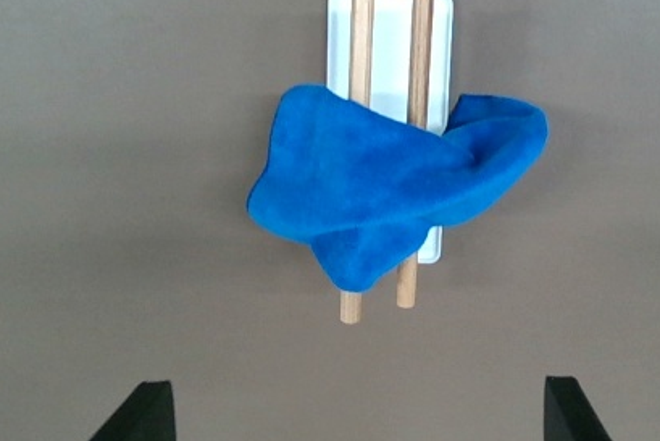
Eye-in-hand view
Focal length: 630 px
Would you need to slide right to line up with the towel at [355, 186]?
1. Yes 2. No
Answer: 2
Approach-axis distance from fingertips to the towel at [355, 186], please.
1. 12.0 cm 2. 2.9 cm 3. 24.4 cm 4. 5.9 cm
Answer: 3
